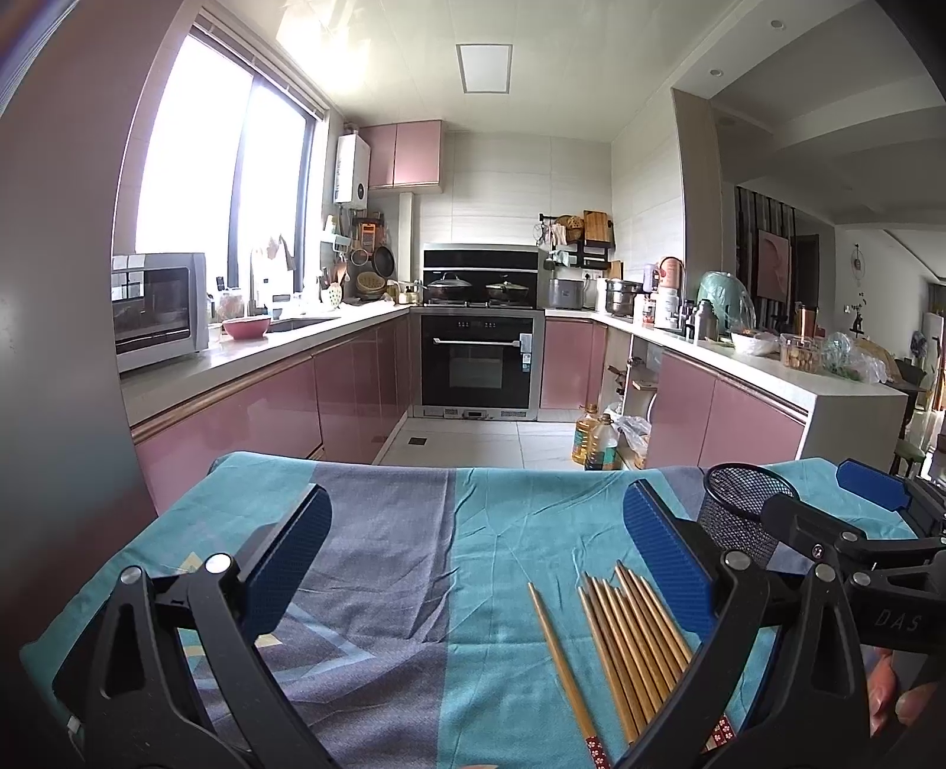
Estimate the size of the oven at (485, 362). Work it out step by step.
Real size ≈ 83.2 cm
Endpoints: (420, 361), (541, 364)
Size in the image = sqrt((541 - 420)^2 + (364 - 361)^2) = 121 px
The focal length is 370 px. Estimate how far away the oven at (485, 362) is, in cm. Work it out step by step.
Depth = focal length * real size / size in the image = 370 * 83.2 / 121 = 254.4 cm
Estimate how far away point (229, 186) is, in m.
1.27
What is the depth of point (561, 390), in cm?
251.1
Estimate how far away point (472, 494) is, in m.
0.38
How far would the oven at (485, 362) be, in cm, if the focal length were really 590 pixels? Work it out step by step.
Depth = focal length * real size / size in the image = 590 * 83.2 / 121 = 405.7 cm
